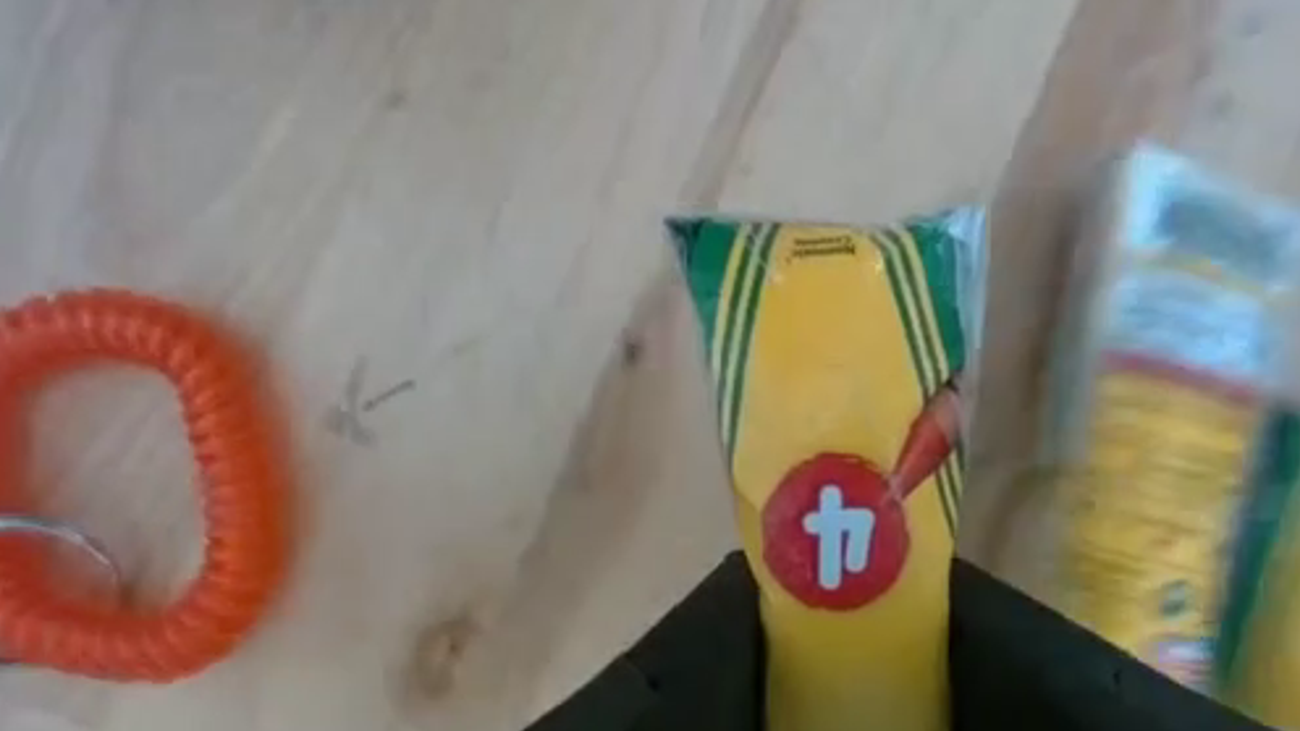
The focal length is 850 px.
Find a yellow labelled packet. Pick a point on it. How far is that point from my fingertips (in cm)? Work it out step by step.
Where the fingertips would meet: pixel (846, 579), depth ~ 11.0 cm
Yellow labelled packet: pixel (1193, 250), depth ~ 12.4 cm
Forward = object depth - fingertip depth = 12.4 - 11.0 = 1.4 cm
Right of the fingertips ~ 5.2 cm
Down from the fingertips ~ -4.6 cm
Distance = sqrt(forward**2 + right**2 + down**2) = sqrt(1.4**2 + 5.2**2 + (-4.6)**2) = 7.1 cm
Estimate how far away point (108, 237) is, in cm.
12.4
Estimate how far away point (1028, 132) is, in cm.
15.1
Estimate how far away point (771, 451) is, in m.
0.083
